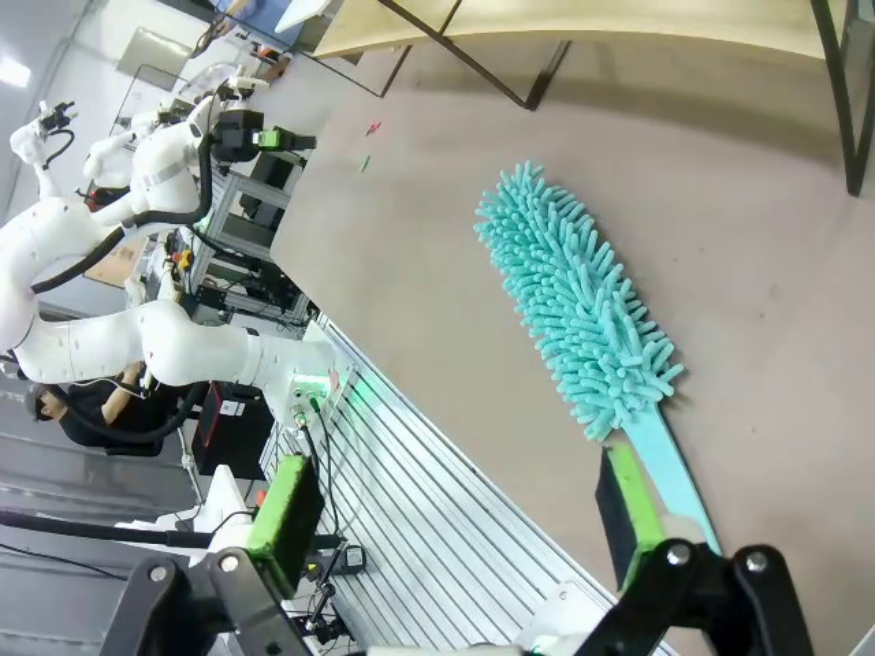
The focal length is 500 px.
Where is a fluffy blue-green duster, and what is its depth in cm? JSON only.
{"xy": [606, 354], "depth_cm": 39.6}
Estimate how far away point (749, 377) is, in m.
0.330
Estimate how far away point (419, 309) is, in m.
0.641
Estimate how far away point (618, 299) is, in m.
0.398
